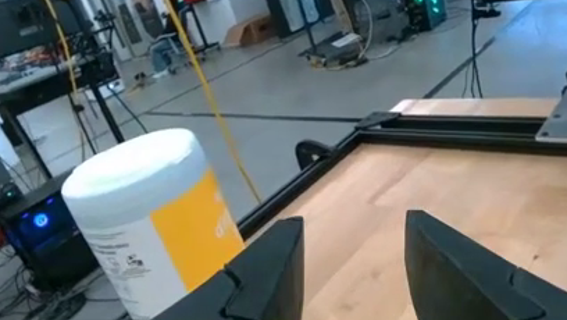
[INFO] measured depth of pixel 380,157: 69 cm
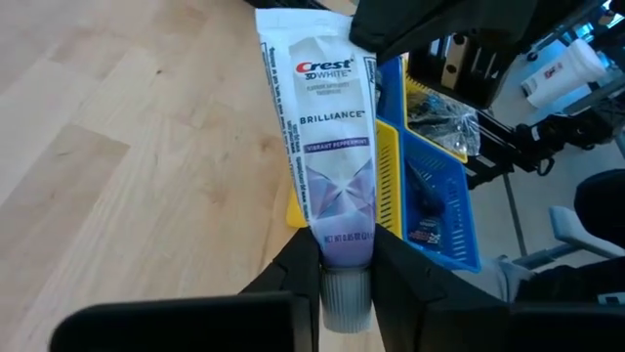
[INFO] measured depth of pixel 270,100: 38 cm
